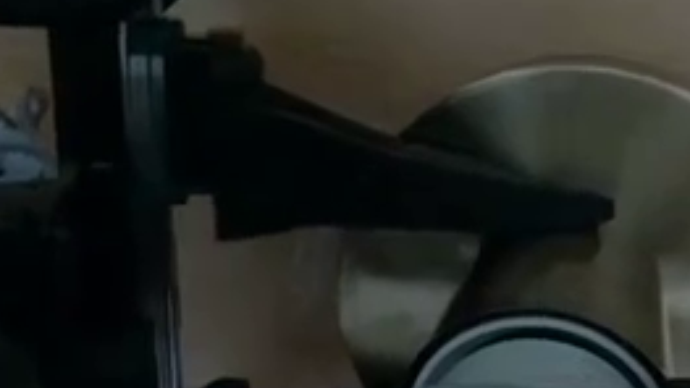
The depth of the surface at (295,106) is 14.3 cm.
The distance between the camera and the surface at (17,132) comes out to 23.5 cm.
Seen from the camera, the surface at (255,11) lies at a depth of 20.8 cm.
